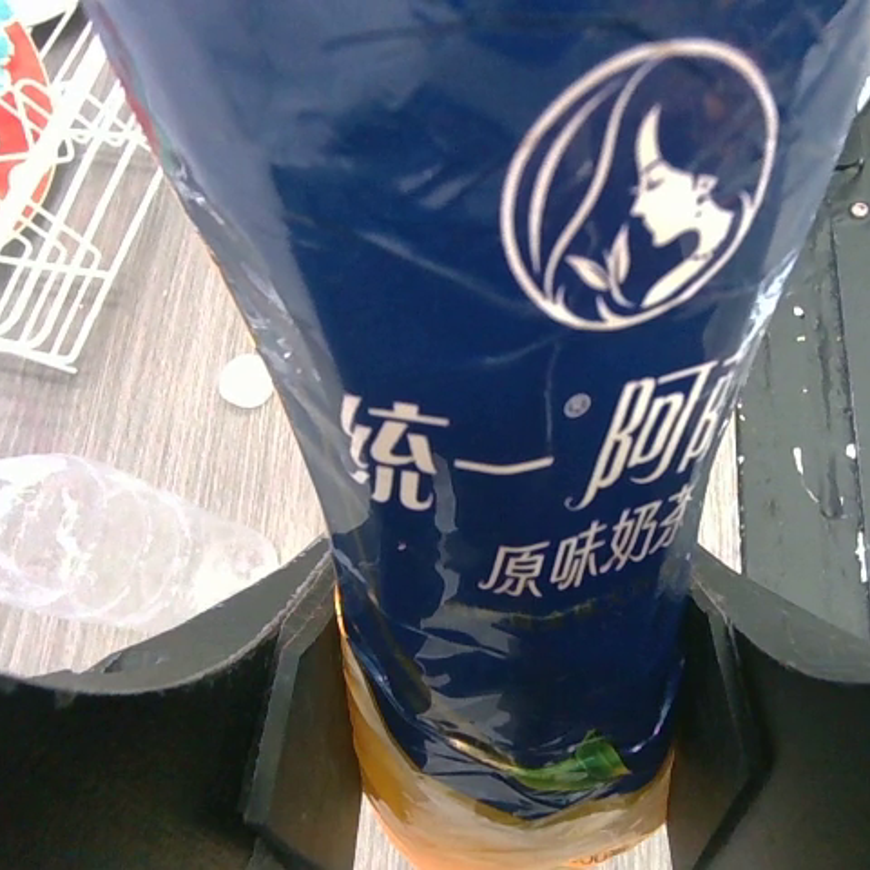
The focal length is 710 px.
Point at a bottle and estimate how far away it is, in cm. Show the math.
Position in the image: (60, 535)
Opposite edges: (89, 621), (119, 471)
Size in pixels = √((119 − 89)² + (621 − 471)²) = 153 px
Physical size ≈ 6.0 cm
Distance from the camera = focal length × physical size / size in pixels = 710 × 6.0 / 153 = 27.8 cm
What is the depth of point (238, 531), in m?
0.394
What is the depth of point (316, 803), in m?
0.093
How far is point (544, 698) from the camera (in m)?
0.081
